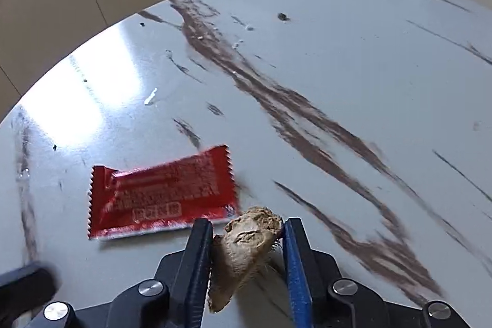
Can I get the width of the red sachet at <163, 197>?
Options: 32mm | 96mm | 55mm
32mm
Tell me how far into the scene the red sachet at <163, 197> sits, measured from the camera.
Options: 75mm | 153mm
153mm
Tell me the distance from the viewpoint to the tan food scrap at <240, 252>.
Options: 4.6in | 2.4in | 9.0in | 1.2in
4.6in
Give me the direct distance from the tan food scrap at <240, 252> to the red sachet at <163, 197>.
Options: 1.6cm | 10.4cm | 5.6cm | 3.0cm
5.6cm
